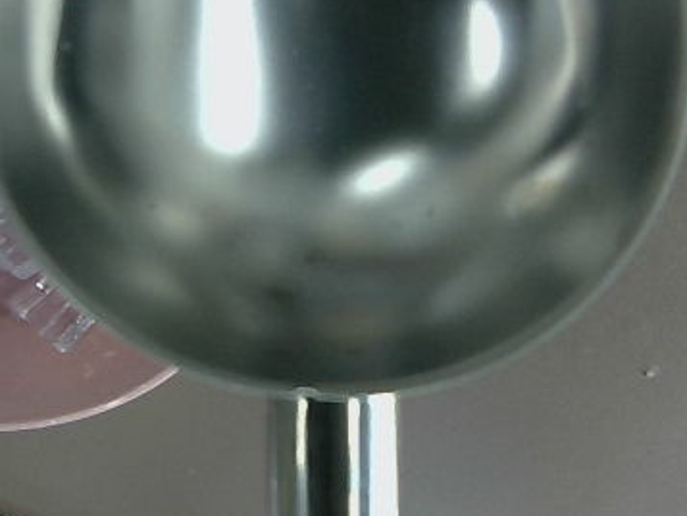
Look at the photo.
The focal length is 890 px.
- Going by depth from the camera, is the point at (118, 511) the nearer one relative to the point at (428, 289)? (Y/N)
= N.
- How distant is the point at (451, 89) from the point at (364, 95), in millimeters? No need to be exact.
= 12
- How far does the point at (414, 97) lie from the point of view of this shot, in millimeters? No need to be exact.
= 124
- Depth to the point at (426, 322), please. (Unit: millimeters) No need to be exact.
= 121
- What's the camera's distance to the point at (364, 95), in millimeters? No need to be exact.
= 124
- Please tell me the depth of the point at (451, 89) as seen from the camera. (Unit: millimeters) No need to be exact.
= 125
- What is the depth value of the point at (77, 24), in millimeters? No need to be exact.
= 116
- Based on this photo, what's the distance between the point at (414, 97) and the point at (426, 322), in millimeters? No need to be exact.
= 31
